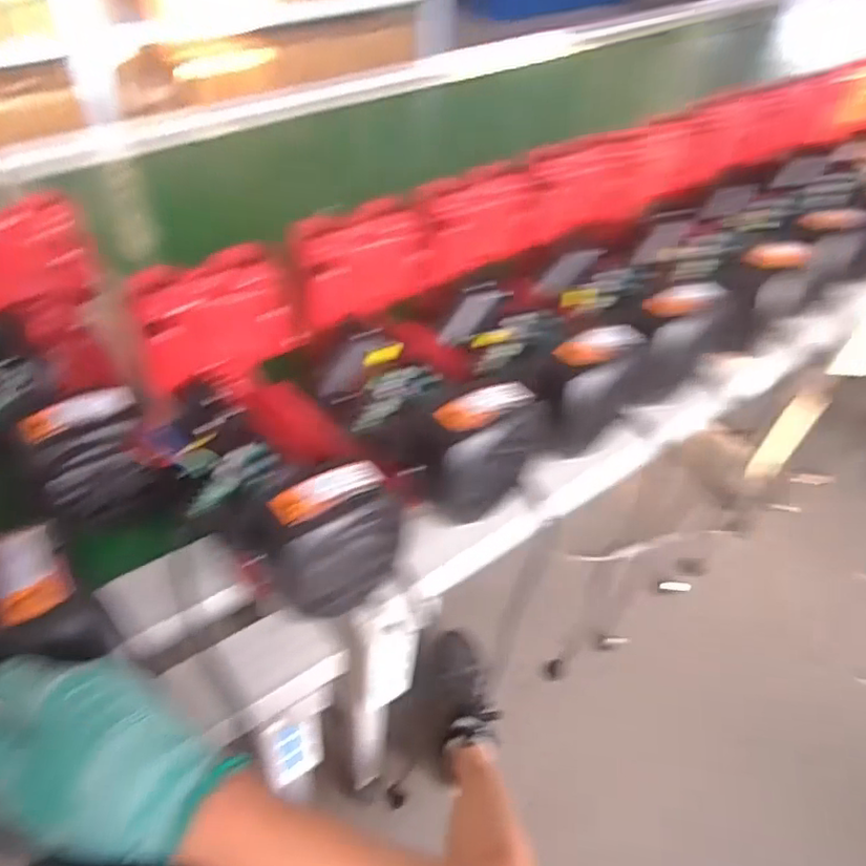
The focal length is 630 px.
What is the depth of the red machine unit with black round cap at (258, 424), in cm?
50.1
